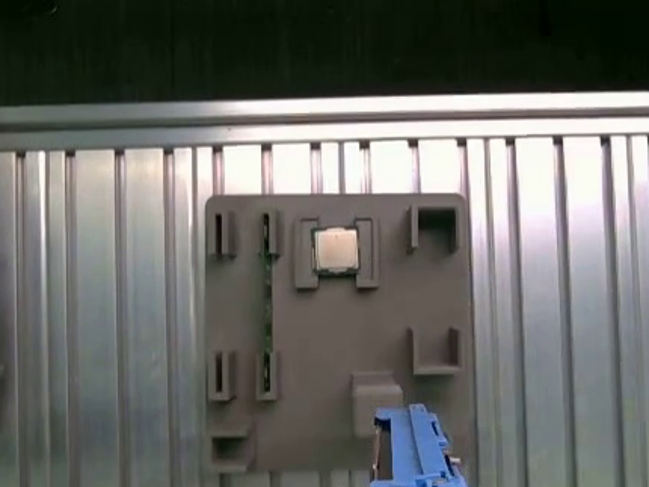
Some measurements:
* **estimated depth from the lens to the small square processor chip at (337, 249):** 0.46 meters
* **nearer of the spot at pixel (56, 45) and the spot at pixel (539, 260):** The spot at pixel (539, 260)
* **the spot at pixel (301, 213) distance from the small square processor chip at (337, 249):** 0.04 meters
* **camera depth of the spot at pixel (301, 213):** 0.47 meters
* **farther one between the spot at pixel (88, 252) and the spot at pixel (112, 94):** The spot at pixel (112, 94)
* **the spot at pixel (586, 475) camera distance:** 0.45 meters
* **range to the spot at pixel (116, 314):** 0.49 meters
